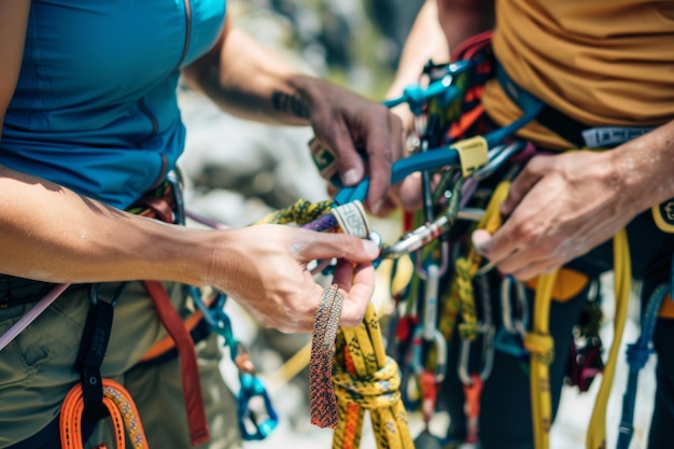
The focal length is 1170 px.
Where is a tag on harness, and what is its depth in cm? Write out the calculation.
Location: (472, 154)
Edges: (464, 177), (478, 136)
Apparent size = sqrt((478 - 464)**2 + (177 - 136)**2) = 43 px
True size ~ 4.8 cm
Depth = focal length * true size / apparent size = 1170 * 4.8 / 43 = 130.6 cm
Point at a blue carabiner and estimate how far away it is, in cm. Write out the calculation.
Location: (249, 414)
Edges: (248, 373), (260, 439)
Apparent size = sqrt((260 - 248)**2 + (439 - 373)**2) = 67 px
True size ~ 7.7 cm
Depth = focal length * true size / apparent size = 1170 * 7.7 / 67 = 134.5 cm
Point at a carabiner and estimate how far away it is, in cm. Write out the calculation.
Location: (486, 341)
Edges: (471, 384), (486, 278)
Apparent size = sqrt((486 - 471)**2 + (384 - 278)**2) = 107 px
True size ~ 13.5 cm
Depth = focal length * true size / apparent size = 1170 * 13.5 / 107 = 147.6 cm
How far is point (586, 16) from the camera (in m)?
1.259
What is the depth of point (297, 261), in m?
1.141
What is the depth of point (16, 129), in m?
1.113
